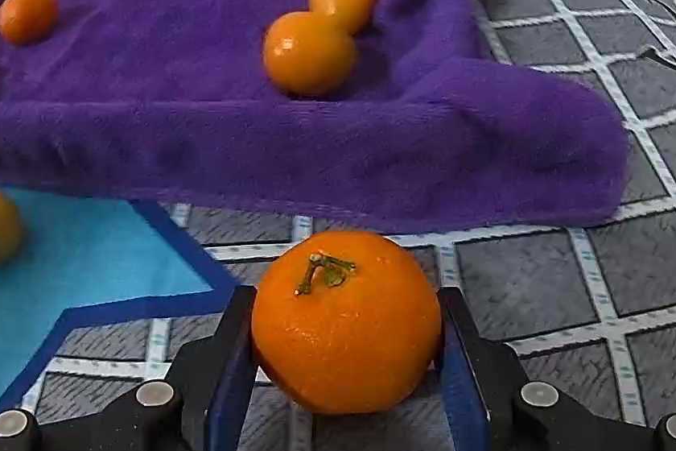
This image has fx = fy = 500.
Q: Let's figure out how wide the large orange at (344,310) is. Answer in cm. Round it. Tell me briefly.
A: Approximately 4 cm.
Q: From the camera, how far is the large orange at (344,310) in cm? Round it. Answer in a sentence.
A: That's 9 cm.
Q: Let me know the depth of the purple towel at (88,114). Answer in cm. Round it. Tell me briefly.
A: Close to 15 cm.
